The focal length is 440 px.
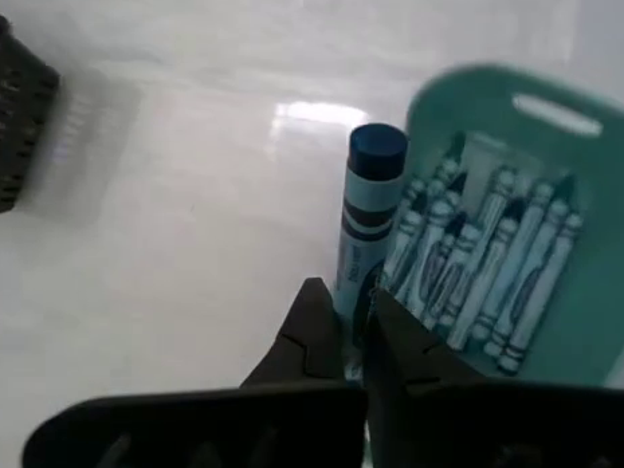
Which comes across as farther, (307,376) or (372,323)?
(372,323)

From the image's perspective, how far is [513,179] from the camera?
0.201 meters

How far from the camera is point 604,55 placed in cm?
20.3

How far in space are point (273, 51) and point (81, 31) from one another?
0.390 ft

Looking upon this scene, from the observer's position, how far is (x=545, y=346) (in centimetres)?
19.4

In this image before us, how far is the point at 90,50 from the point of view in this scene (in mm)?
251

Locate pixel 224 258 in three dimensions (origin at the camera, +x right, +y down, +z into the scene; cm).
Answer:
(-4.8, 1.3, 23.9)

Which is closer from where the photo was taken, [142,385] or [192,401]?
[192,401]

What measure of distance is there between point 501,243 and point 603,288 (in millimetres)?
43

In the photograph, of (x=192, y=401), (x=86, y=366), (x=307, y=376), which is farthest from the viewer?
(x=86, y=366)

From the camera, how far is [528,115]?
17.5 centimetres

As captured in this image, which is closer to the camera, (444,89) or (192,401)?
(192,401)

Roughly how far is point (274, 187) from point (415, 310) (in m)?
0.097

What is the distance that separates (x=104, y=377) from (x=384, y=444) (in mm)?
229

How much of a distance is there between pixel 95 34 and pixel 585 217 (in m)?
0.278

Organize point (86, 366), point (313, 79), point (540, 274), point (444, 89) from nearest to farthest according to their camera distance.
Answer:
point (444, 89)
point (540, 274)
point (313, 79)
point (86, 366)

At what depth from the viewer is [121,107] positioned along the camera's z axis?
248mm

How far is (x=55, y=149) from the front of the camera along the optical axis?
25.7 cm

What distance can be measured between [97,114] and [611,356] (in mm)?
277

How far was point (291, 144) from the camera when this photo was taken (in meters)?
0.231

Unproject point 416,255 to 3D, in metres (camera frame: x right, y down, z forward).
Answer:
(0.049, 0.010, 0.203)

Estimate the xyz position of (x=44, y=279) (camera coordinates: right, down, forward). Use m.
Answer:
(-0.162, 0.028, 0.259)

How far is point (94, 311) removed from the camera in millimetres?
254
